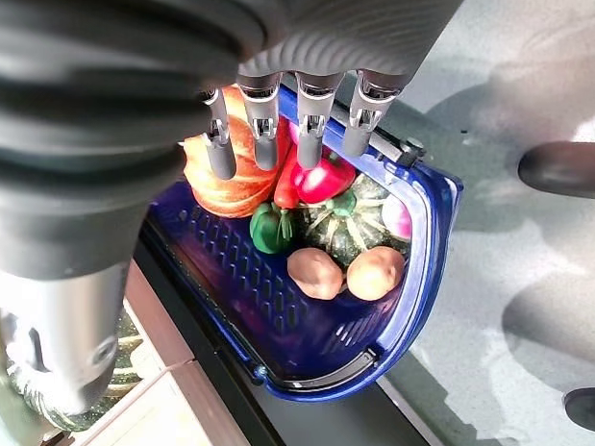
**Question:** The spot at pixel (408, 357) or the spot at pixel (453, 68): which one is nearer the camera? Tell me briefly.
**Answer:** The spot at pixel (453, 68), by the look of it.

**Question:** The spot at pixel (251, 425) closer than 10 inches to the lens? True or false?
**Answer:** False.

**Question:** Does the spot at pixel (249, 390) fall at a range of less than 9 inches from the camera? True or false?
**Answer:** False.

